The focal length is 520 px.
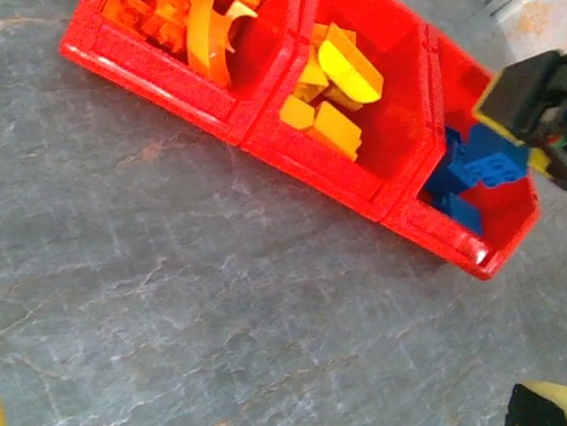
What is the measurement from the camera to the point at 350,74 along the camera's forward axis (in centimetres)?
40.0

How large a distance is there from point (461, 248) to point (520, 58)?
0.510m

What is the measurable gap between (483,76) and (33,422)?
1.441 feet

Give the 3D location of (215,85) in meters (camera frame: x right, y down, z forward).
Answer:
(-0.042, -0.077, 0.312)

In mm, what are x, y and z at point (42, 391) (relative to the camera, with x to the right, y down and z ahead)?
(-112, 83, 229)

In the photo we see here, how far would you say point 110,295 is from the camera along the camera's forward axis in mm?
267

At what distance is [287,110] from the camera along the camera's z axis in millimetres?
358

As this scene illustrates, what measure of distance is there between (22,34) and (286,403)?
27.1cm

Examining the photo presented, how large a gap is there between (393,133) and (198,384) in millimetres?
233

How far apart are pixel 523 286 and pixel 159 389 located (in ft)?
1.279

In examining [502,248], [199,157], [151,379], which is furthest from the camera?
[502,248]

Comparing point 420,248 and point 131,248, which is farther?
point 420,248

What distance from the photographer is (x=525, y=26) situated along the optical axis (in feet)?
2.597

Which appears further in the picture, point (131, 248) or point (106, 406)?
point (131, 248)

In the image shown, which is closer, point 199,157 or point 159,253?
point 159,253

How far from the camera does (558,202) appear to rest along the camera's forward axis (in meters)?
0.643

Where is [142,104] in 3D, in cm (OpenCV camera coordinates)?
(-9.2, -7.1, 33.1)

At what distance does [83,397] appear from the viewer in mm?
238

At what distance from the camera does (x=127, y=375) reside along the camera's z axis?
0.837 feet

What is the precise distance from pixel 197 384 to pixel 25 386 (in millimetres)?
88

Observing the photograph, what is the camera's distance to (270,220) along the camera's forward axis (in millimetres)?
355

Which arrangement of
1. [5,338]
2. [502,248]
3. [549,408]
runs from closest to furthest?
[549,408] < [5,338] < [502,248]

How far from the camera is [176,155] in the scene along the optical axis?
331 millimetres
